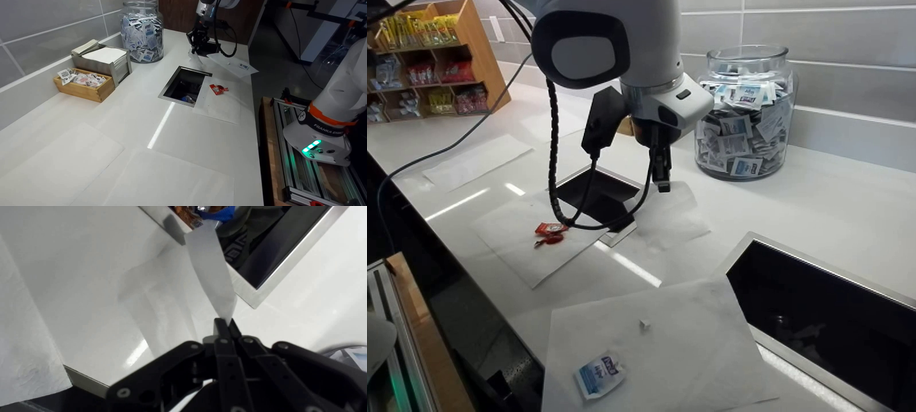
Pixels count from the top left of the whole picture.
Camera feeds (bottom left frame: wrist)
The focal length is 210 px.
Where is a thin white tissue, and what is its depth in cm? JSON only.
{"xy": [211, 269], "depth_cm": 17.8}
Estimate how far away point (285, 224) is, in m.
0.278
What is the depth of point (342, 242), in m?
0.246
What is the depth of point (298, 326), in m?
0.277
